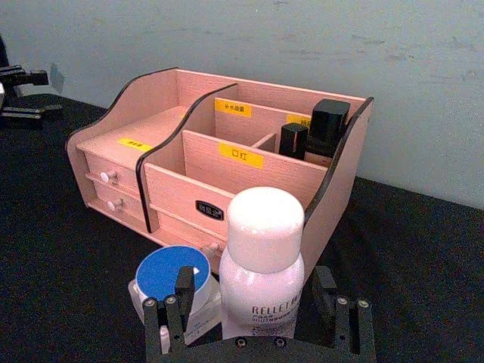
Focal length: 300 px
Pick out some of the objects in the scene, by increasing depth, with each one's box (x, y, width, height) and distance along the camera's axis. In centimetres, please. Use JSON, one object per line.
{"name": "cosmetic jar with blue lid", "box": [135, 246, 76, 68], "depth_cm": 21.2}
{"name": "pink wooden desk organizer", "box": [66, 68, 308, 211], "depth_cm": 31.0}

